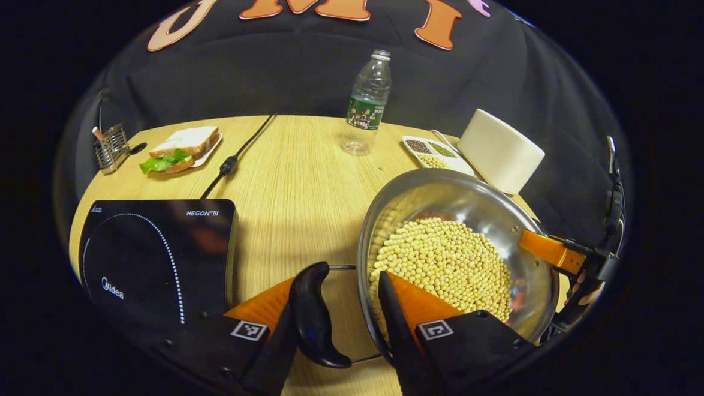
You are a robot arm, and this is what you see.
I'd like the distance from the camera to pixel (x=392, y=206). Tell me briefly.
Looks like 0.185 m.
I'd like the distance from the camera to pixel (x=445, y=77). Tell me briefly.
Looks like 0.395 m.
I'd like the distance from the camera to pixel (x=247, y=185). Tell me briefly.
Looks like 0.241 m.
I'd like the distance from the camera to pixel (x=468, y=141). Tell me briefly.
Looks like 0.452 m.
